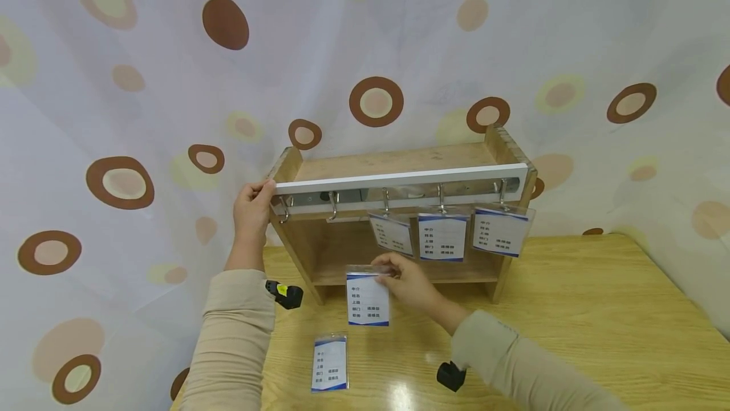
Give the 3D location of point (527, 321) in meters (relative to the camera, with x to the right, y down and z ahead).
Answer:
(0.333, 0.249, 0.555)

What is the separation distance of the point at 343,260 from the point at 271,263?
262mm

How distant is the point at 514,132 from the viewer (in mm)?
535

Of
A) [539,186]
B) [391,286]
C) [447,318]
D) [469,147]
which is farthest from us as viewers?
[539,186]

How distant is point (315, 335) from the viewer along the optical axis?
61.0 centimetres

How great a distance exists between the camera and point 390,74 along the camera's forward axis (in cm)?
49.5

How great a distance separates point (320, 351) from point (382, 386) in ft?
0.470

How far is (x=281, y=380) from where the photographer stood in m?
0.544

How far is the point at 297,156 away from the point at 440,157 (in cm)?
28.1

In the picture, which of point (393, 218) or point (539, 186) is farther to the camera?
point (539, 186)

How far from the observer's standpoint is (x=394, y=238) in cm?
45.4

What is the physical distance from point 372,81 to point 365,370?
1.948 feet

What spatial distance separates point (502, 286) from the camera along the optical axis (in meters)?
0.544

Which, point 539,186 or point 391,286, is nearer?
point 391,286

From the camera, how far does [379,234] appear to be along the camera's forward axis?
470 millimetres

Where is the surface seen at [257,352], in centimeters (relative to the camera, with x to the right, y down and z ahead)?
(-10.9, 17.5, 30.5)

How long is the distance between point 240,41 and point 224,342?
1.572 feet

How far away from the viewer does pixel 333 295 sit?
0.679m

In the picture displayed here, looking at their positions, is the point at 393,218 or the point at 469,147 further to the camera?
the point at 469,147

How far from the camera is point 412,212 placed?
42.4 cm

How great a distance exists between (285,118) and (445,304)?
0.464m

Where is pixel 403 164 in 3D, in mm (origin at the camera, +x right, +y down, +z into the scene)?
(84, -88, 524)

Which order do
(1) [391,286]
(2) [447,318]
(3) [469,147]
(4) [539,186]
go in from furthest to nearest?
(4) [539,186] > (3) [469,147] > (1) [391,286] > (2) [447,318]
